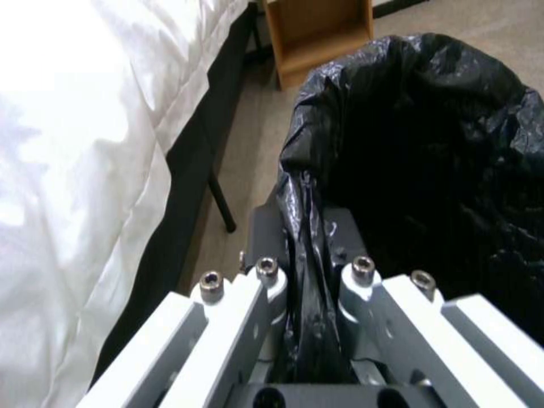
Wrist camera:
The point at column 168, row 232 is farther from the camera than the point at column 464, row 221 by twenty-eight centimetres.
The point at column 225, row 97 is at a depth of eighty-one centimetres.
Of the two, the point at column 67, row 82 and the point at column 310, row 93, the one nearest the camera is the point at column 310, row 93.
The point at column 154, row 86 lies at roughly thirty-nine centimetres from the camera.
